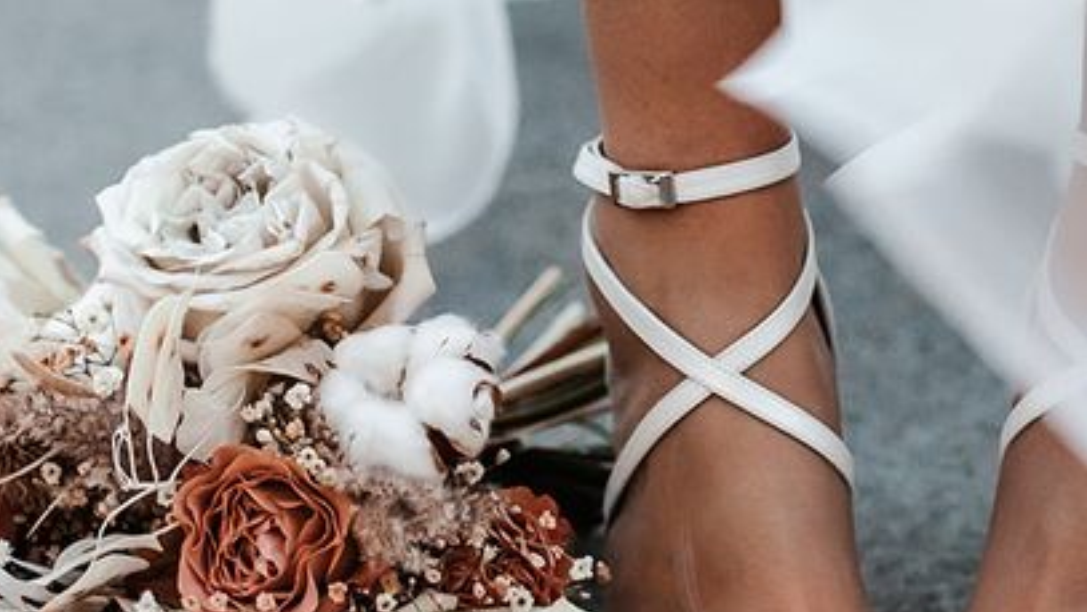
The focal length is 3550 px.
[request] Looking at the white dried rose located at column 247, row 265, how wide is it? Roughly is fine. Write numbers in words.
[reply] nine centimetres
[request] Need depth of the white dried rose located at column 247, row 265 from the camera. Roughly is fine. Write numbers in words.
[reply] one hundred one centimetres
